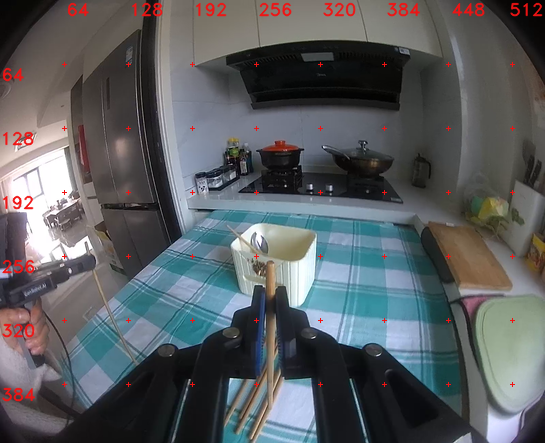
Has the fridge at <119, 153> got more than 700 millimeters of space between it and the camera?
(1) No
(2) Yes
2
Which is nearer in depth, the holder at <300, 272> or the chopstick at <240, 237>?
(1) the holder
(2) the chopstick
1
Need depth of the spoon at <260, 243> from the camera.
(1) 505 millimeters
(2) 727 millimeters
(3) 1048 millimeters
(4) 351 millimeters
1
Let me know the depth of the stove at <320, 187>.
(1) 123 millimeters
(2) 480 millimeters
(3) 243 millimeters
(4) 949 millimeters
4
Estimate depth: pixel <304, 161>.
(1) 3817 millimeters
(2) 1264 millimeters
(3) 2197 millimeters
2
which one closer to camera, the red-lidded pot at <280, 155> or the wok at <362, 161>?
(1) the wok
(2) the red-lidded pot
1
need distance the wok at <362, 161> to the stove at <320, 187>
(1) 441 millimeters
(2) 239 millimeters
2
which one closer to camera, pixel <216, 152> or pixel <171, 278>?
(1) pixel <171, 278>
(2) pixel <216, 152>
1
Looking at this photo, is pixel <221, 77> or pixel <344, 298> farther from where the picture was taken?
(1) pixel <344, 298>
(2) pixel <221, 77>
2
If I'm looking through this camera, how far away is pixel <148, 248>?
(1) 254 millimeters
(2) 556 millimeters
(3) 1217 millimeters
3
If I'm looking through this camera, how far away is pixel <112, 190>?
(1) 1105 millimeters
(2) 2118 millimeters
1
